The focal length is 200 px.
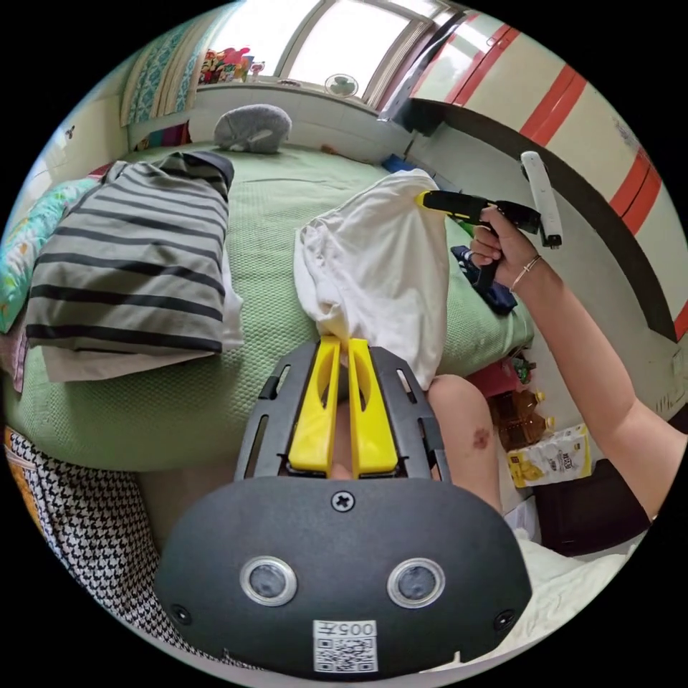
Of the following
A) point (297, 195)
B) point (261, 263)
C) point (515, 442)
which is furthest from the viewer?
point (515, 442)

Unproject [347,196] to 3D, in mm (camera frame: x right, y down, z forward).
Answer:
(-3, -537, 603)

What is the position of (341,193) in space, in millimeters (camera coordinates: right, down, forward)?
(-24, -567, 615)

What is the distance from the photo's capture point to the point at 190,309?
0.548 feet

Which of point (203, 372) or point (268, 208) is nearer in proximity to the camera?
point (203, 372)

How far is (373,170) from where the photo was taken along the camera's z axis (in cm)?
107.8

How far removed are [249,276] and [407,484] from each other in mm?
376

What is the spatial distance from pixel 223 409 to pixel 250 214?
1.453 feet

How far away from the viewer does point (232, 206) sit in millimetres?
389

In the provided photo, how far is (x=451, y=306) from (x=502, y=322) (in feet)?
1.020

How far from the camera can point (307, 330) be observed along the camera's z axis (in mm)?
310

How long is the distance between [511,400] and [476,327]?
2.891 ft

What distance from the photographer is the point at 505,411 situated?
994 mm

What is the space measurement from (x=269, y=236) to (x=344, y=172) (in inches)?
33.05

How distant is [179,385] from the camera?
217mm

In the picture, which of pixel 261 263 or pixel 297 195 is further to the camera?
pixel 297 195

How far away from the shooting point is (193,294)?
171 mm

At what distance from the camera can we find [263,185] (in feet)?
1.614

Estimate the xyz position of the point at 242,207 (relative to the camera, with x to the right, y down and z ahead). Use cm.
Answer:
(-27.0, -35.6, 39.8)

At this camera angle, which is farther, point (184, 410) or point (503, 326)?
point (503, 326)

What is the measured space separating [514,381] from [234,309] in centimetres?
123.9

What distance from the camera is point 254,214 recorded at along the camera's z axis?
0.397 metres

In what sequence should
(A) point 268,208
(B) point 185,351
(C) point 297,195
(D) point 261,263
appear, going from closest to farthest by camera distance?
(B) point 185,351
(D) point 261,263
(A) point 268,208
(C) point 297,195
